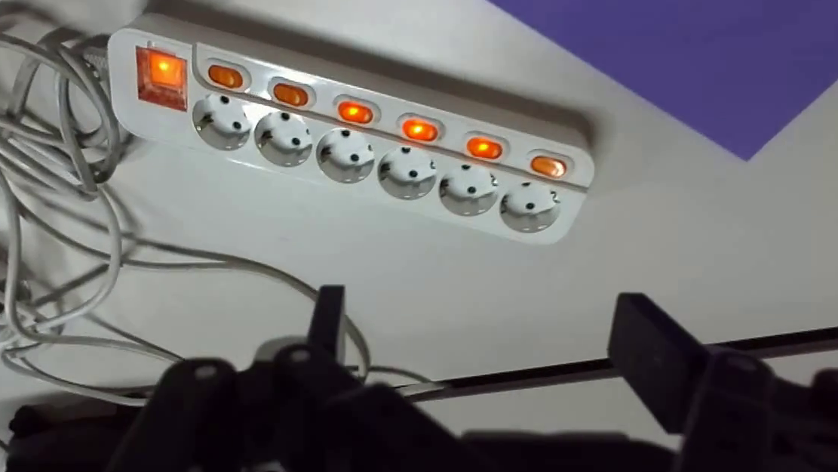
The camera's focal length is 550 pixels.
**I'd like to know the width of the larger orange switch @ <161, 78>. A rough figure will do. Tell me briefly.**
About 0.03 m.

